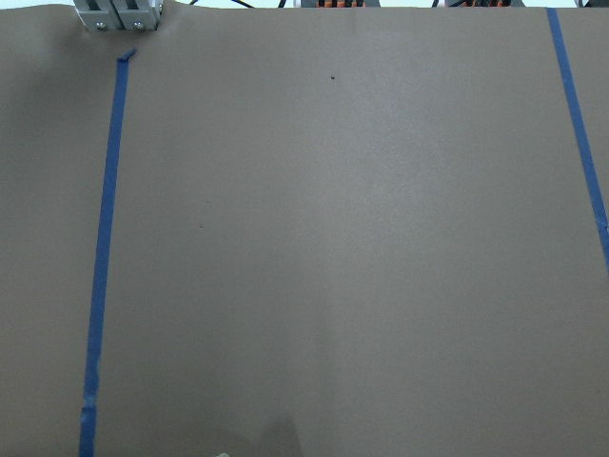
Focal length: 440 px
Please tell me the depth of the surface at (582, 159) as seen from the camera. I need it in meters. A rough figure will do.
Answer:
0.38m
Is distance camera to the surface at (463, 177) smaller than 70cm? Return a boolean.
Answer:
true
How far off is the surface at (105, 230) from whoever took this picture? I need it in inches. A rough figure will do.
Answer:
13in
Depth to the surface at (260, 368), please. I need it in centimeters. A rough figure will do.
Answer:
31cm
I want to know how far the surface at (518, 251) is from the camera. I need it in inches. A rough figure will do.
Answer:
14in
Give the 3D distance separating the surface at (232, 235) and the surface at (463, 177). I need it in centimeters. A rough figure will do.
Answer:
20cm
